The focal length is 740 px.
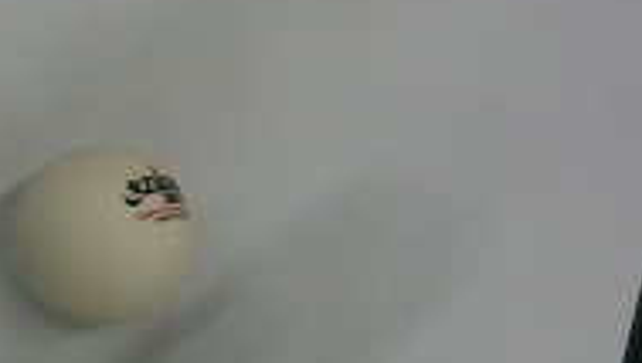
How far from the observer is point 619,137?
0.782ft

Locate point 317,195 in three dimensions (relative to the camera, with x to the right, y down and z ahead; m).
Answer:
(-0.002, 0.004, 0.202)

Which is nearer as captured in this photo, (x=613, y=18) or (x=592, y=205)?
(x=592, y=205)

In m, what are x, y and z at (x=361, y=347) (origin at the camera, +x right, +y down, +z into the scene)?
(0.010, 0.042, 0.188)

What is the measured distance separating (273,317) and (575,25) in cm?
13.9

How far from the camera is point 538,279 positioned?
0.692ft

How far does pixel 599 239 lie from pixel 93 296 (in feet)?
0.476

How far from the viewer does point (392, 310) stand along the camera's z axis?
0.195 m

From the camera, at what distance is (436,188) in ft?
0.701

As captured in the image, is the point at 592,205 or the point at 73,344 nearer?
the point at 73,344

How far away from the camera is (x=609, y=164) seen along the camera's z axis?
0.233 m

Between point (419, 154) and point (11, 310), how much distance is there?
0.119 meters

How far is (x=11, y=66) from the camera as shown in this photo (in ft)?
0.627

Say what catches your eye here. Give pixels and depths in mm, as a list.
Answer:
- white ball (100, 239): 142 mm

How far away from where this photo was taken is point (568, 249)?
21.8 cm

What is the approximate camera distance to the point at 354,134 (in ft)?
0.700

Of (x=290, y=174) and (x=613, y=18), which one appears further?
(x=613, y=18)
